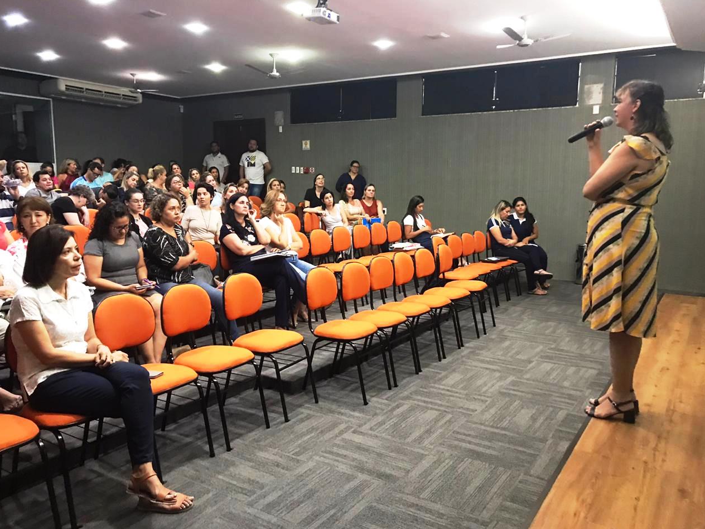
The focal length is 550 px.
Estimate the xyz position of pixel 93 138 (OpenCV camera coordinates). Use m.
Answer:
(-4.91, -2.39, 10.41)

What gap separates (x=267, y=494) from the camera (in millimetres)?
2482

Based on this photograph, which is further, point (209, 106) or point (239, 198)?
point (209, 106)

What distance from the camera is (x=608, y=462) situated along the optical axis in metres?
2.56

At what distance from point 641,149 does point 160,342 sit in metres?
2.91

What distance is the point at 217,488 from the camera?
253cm

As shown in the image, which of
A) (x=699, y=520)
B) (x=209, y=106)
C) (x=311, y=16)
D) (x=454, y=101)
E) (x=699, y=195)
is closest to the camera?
(x=699, y=520)

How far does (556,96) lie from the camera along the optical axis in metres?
7.82

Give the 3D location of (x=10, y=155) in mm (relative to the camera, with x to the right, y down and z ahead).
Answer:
(-5798, -1842, 9320)

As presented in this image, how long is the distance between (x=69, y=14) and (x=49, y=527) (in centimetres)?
528

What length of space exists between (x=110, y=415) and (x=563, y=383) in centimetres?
300

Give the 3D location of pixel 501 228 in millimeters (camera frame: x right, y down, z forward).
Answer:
(1972, -476, 7252)

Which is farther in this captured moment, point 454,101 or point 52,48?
point 454,101

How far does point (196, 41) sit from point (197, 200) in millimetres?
2535

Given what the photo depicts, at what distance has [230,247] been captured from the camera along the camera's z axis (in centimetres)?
472

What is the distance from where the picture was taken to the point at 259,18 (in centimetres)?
573

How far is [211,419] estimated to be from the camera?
129 inches

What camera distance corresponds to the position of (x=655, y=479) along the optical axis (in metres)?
2.43

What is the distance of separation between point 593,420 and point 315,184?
6.51m

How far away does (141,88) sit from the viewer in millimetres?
10421

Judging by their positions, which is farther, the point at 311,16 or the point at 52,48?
the point at 52,48

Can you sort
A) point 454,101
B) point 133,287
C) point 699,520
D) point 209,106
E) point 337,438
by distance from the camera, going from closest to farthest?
point 699,520 → point 337,438 → point 133,287 → point 454,101 → point 209,106

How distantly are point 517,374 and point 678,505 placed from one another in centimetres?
190
